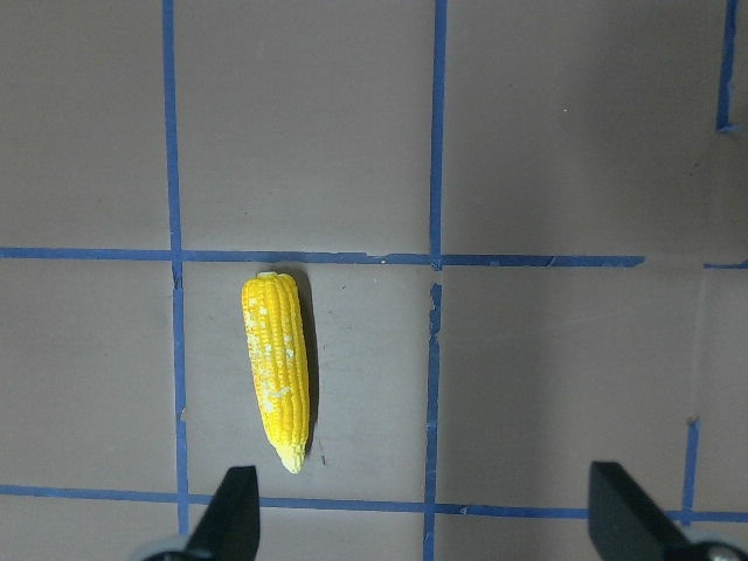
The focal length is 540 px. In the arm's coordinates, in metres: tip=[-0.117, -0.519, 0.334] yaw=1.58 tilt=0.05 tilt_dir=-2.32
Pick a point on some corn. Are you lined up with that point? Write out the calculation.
Corn: pixel (276, 347)
Going straight down, the gripper lands at: (406, 315)
Gap right in the picture ~ -0.110 m
Gap up in the picture ~ -0.018 m
Picture right, in the arm's axes = (cos(yaw), sin(yaw)) = (cos(1.58), sin(1.58)) = (-0.009, 1.000)
Picture up, in the arm's axes = (-sin(yaw), cos(yaw)) = (-1.000, -0.009)
Move = gap right * picture right + gap up * picture up = -0.110 * (-0.009, 1.000) + (-0.018) * (-1.000, -0.009) = (0.019, -0.110) m
Target = tip + move = (-0.117, -0.519) + (0.019, -0.110) = (-0.098, -0.629) m
Length of the move = sqrt(0.019**2 + (-0.110)**2) = 0.112 m
Lined up (within 0.02 m)? 0.112 >= 0.02, so no
